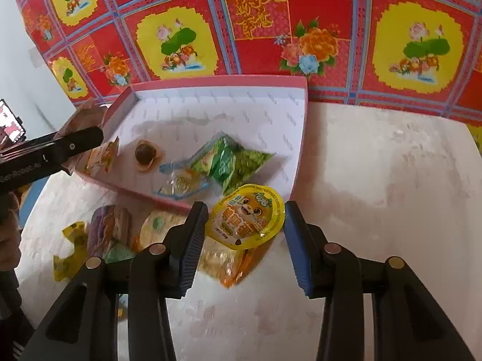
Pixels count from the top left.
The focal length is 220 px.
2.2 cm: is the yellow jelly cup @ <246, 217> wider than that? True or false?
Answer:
True.
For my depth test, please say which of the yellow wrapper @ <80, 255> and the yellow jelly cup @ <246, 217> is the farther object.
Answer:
yellow wrapper
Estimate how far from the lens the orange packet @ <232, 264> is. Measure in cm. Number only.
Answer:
14.2
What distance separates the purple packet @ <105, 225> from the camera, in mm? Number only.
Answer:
176
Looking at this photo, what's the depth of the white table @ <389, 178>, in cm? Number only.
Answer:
17.5
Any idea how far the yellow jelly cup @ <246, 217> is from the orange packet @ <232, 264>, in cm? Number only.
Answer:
5.6
